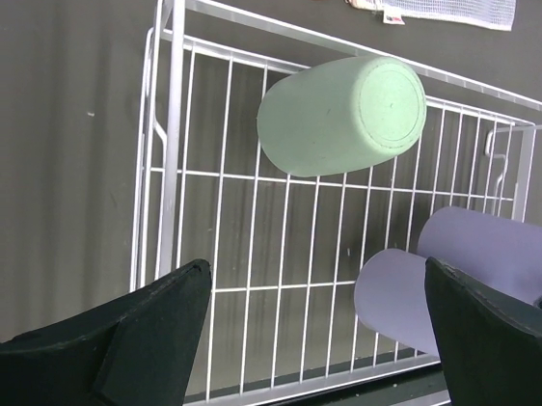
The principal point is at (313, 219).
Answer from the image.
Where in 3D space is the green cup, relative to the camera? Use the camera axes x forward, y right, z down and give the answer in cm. (19.5, 1.6, -5.4)
